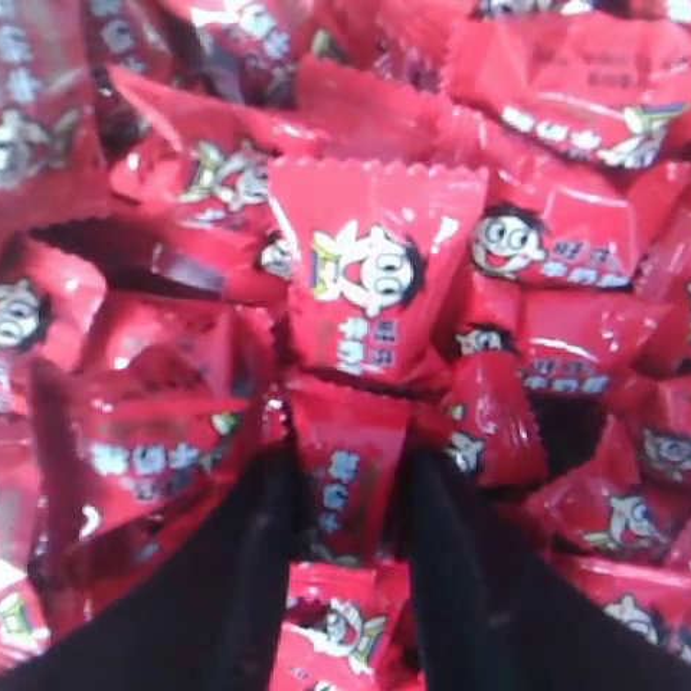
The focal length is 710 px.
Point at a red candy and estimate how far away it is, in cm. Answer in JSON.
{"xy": [377, 251], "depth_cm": 10.0}
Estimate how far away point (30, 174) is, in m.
0.095
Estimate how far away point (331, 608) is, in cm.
12.4
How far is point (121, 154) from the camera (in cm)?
10.7
